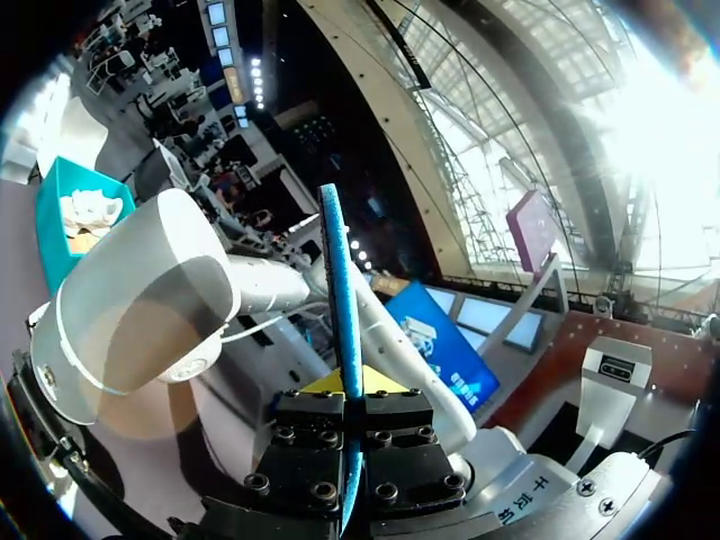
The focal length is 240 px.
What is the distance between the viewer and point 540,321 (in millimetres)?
2271

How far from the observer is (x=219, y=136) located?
3981mm

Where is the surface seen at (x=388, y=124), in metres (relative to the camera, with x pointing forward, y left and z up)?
(4.316, -0.654, 3.220)

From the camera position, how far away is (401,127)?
4.366 m

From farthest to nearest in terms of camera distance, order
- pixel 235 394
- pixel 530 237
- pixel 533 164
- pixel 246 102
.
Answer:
pixel 246 102, pixel 533 164, pixel 530 237, pixel 235 394

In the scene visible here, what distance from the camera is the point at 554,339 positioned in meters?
1.927

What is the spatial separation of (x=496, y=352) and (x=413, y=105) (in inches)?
192.66

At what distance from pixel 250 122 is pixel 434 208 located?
4.810 m

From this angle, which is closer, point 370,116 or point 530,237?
point 530,237

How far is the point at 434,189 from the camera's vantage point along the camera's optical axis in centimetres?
503.3

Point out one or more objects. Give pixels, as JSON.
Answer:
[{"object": "insole", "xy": [339, 282]}]

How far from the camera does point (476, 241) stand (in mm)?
4857

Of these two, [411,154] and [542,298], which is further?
[411,154]

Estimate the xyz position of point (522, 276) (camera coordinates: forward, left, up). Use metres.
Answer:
(3.893, -3.245, -0.014)

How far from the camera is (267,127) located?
443.5 cm

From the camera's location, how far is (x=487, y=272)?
185.96 inches

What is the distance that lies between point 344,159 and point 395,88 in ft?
6.782

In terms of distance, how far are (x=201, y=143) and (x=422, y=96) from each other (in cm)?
488.0
